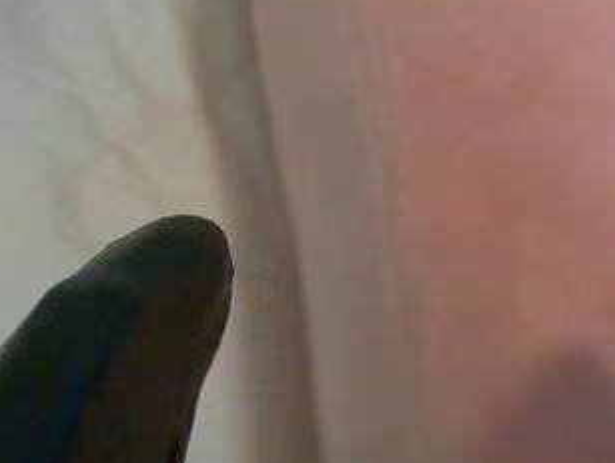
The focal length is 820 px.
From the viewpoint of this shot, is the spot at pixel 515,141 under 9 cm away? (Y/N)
N
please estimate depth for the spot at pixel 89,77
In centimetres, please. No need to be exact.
24
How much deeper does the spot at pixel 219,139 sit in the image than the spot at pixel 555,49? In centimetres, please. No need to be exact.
9
